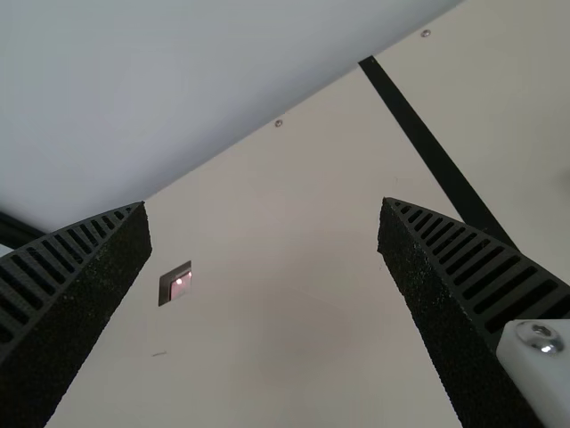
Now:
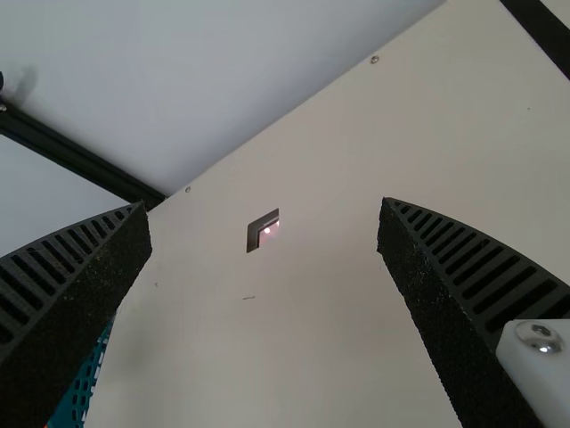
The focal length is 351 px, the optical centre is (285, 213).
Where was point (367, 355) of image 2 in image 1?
[275, 400]
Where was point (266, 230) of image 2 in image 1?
[178, 281]
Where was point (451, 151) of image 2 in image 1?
[340, 210]
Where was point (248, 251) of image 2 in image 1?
[160, 304]
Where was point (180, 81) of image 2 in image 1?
[88, 131]
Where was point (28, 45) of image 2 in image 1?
out of view
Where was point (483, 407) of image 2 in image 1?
on the gripper
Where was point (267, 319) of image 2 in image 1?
[181, 374]
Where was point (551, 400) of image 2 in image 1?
on the gripper
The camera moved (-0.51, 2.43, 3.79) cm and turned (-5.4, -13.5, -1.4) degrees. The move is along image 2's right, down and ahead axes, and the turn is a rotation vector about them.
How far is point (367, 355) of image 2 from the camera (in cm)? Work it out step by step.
Match in image 1: (275, 400)
Lens distortion: small
With the camera's turn undone = (275, 400) rotated by (5.4, 13.5, 1.4) degrees = (353, 363)
Shift in x = 353 − 367 = -14 px
Pixels from centre = 353 − 285 = 68 px
Depth = (focal length × move right − pixels from centre × move ahead) / shift = (351 × (-0.51) − 68 × 3.79) / (-14) = (-179.01 − 257.72) / (-14) = -436.73 / (-14) = 31.2 cm
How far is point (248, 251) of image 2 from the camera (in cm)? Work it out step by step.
Match in image 1: (160, 304)
Lens distortion: small
With the camera's turn undone = (160, 304) rotated by (5.4, 13.5, 1.4) degrees = (247, 264)
Shift in y = 264 − 251 = 13 px
Pixels from centre = 264 − 213 = 51 px
Depth = (focal length × move down − pixels from centre × move ahead) / shift = (351 × 2.43 − 51 × 3.79) / 13 = (852.93 − 193.29) / 13 = 659.64 / 13 = 50.7 cm
